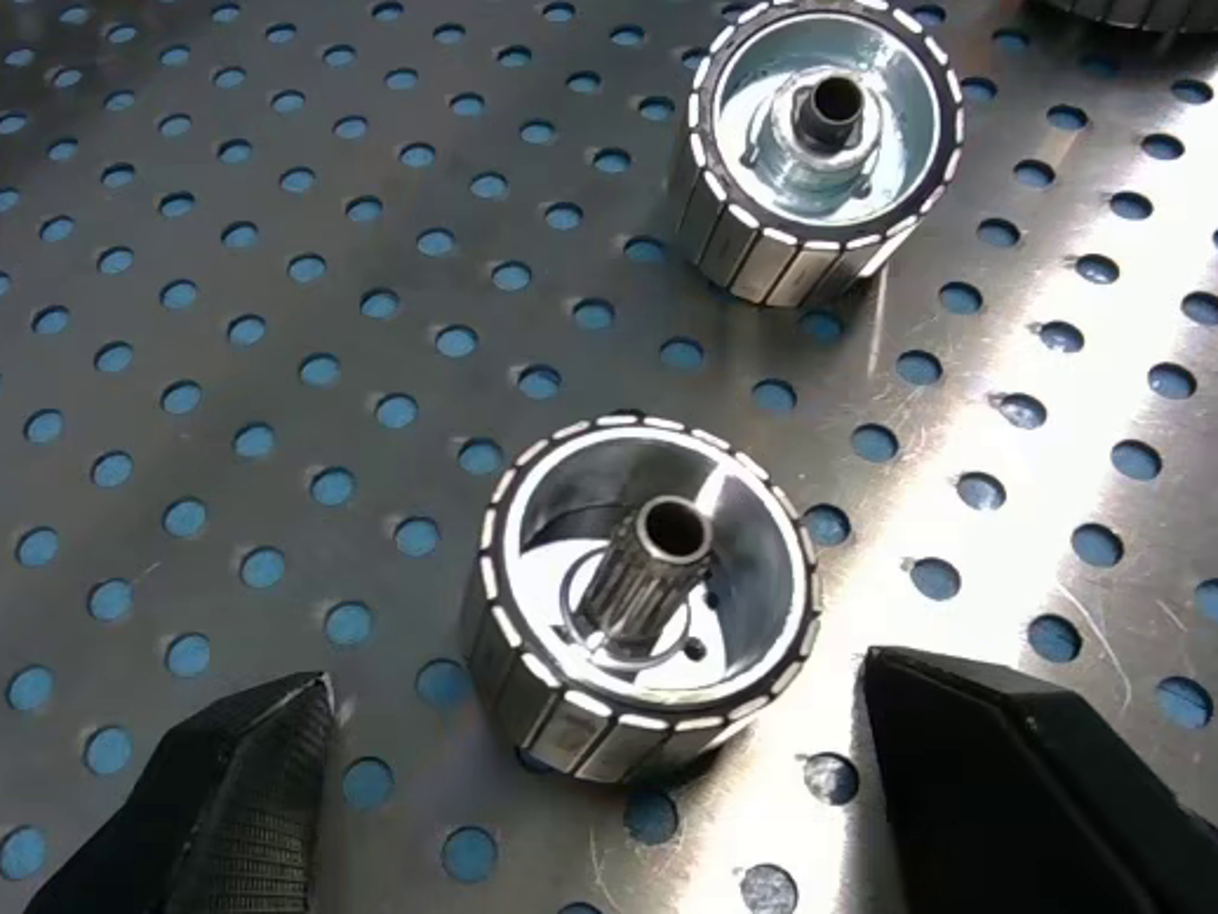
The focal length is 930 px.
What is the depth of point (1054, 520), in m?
0.117
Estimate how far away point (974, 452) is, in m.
0.122
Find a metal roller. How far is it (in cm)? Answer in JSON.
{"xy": [821, 142], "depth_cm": 12.1}
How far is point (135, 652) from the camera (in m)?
0.115
